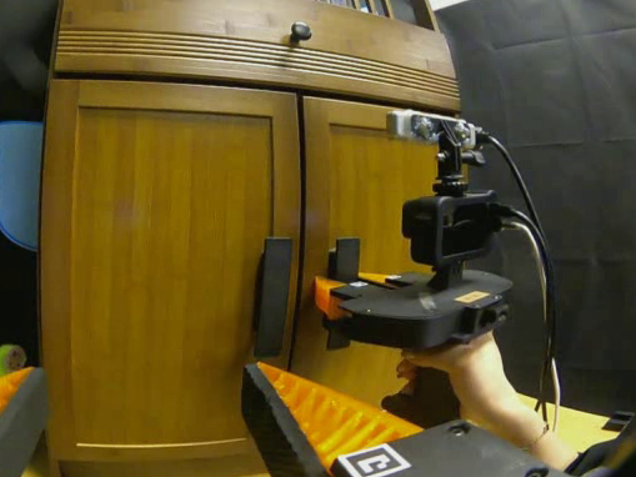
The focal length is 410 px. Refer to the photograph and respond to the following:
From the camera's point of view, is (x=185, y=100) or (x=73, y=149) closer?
(x=73, y=149)

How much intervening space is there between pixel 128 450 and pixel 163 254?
29.8 cm

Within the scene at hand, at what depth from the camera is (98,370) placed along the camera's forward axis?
0.367 meters

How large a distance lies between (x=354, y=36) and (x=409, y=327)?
0.420m

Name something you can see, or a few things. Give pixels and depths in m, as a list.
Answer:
- brown wooden double-door shoe cabinet [218,230]: 0.413 m

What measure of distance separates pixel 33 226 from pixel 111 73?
1.668ft

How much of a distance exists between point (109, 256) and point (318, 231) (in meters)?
0.235

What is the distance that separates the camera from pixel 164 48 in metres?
0.365

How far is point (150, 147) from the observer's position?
0.367 metres

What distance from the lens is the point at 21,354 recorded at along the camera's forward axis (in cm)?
42.5

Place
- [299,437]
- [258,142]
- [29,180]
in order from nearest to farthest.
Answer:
[299,437] < [258,142] < [29,180]

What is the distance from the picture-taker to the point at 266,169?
0.432 meters

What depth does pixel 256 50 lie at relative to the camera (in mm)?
416

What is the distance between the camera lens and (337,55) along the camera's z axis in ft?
1.538

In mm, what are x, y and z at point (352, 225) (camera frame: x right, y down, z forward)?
(43, -17, 494)

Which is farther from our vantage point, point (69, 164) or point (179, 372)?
point (179, 372)

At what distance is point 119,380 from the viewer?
38.2cm

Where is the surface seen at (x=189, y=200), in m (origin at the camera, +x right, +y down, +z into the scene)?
(-0.132, -0.044, 0.394)
